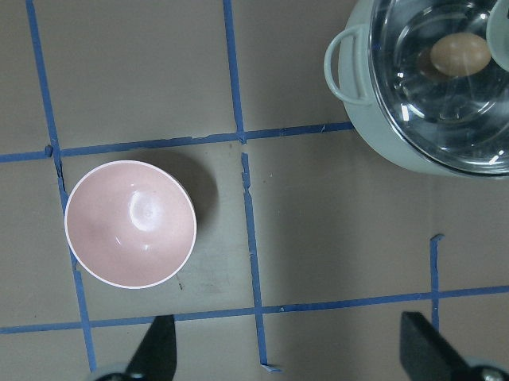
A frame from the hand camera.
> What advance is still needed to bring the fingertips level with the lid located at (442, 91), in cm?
~26.0 cm
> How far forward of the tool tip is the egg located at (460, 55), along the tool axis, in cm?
~22.7 cm
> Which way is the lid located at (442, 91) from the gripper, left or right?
Right
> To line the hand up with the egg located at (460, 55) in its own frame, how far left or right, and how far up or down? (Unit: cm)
Right: 19.3 cm and up: 17.3 cm
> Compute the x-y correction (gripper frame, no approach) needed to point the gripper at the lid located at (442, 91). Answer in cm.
Right: 19.3 cm and up: 14.2 cm
